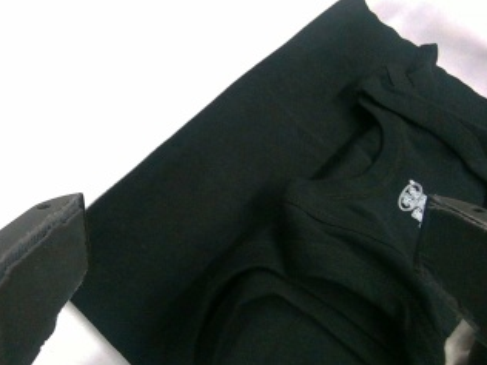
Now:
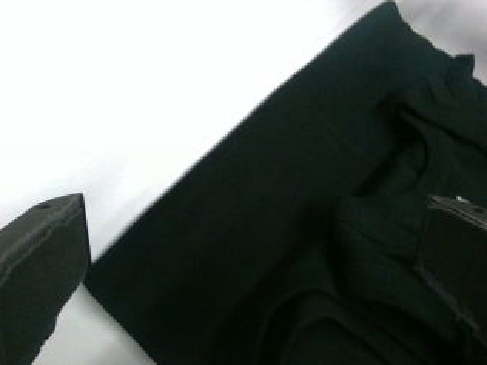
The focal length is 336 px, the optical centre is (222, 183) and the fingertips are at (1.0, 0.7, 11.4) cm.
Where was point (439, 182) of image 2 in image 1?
[393, 166]
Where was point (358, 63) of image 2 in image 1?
[321, 53]
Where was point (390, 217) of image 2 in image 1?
[339, 199]
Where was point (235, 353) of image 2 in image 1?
[183, 329]
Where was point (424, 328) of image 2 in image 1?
[369, 304]
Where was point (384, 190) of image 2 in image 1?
[337, 173]
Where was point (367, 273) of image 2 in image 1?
[310, 251]
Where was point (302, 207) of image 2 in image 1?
[258, 190]
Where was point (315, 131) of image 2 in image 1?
[274, 118]
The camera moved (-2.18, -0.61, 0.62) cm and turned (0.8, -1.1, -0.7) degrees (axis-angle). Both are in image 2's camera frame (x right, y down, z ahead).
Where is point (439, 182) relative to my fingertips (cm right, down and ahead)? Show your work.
In image 1: (393, 166)
Lens distortion: small
Corrected for the turn = (393, 166) rotated by (-0.8, 1.1, 0.7) degrees = (401, 173)
Disparity in x = 401 − 439 = -38 px
Pixels from centre = 401 − 222 = 179 px
Depth = (focal length × move right − pixels from centre × move ahead) ÷ disparity = (336 × (-2.18) − 179 × 0.62) ÷ (-38) = (-732.48 − 110.98) ÷ (-38) = -843.46 ÷ (-38) = 22.2 cm
Right of the camera ≈ 14.6 cm
Down from the camera ≈ -0.1 cm
Offset = (right, down, depth) − fingertips = (14.6, -0.1, 22.2) − (1.0, 0.7, 11.4) = (13.6, -0.8, 10.8) cm
If I closed now, would that point be between the fingertips? no
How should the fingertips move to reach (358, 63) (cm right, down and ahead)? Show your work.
In image 1: (321, 53)
Lens distortion: small
Corrected for the turn = (321, 53) rotated by (-0.8, 1.1, 0.7) degrees = (329, 59)
Disparity in x = 329 − 358 = -29 px
Pixels from centre = 329 − 222 = 107 px
Depth = (focal length × move right − pixels from centre × move ahead) ÷ disparity = (336 × (-2.18) − 107 × 0.62) ÷ (-29) = (-732.48 − 66.34) ÷ (-29) = -798.82 ÷ (-29) = 27.5 cm
Right of the camera = (x − centre x) × depth ÷ focal length = (358 − 222) × 27.5 ÷ 336 = 11.1 cm
Down from the camera = (y − centre y) × depth ÷ focal length = (63 − 183) × 27.5 ÷ 336 = -9.8 cm
Offset = (right, down, depth) − fingertips = (11.1, -9.8, 27.5) − (1.0, 0.7, 11.4) = (10.1, -10.5, 16.1) cm
If I closed now, would that point be between the fingertips? no
